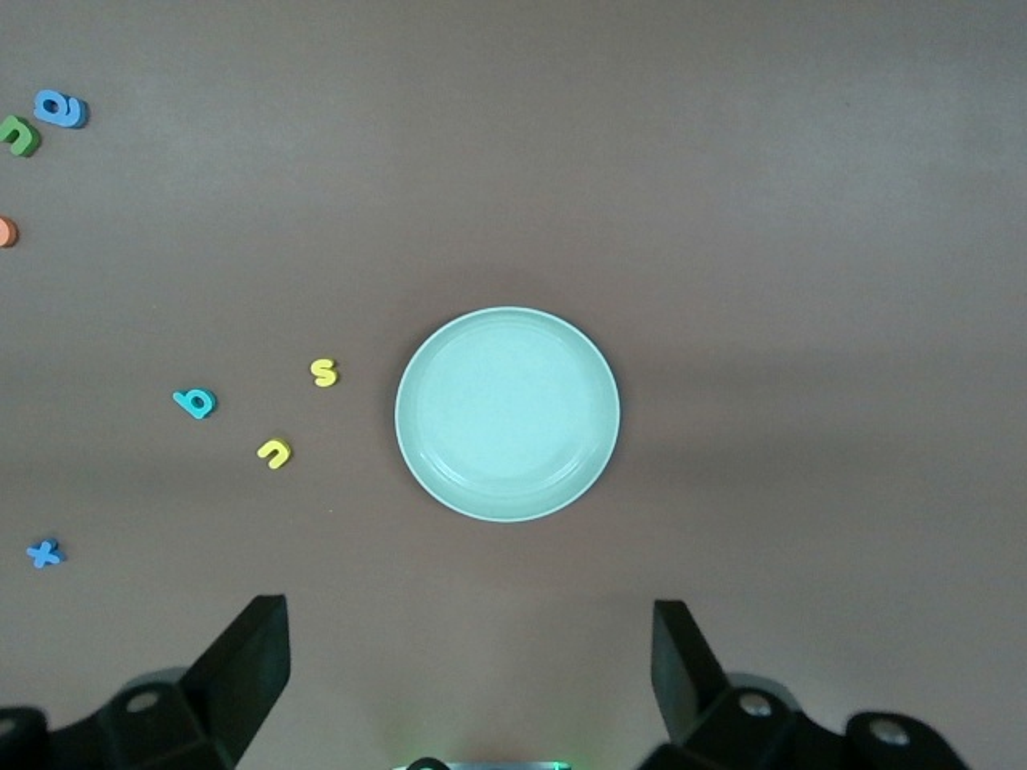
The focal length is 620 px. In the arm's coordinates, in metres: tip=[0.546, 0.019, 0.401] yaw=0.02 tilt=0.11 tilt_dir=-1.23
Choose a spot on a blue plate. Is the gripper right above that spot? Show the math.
Blue plate: at (507, 405)
Spot straight below the gripper: (484, 354)
Error right in the image ~ 0.021 m
Error up in the image ~ -0.048 m
Image right, in the arm's axes = (cos(yaw), sin(yaw)) = (cos(0.02), sin(0.02)) = (1.000, 0.020)
Image up, in the arm's axes = (-sin(yaw), cos(yaw)) = (-0.020, 1.000)
Move = error right * image right + error up * image up = 0.021 * (1.000, 0.020) + (-0.048) * (-0.020, 1.000) = (0.022, -0.048) m
Goal = tip + move = (0.546, 0.019) + (0.022, -0.048) = (0.568, -0.029) m
Distance to move = sqrt(0.022**2 + (-0.048)**2) = 0.053 m
Lined up (within 0.02 m)? 0.053 >= 0.02, so no
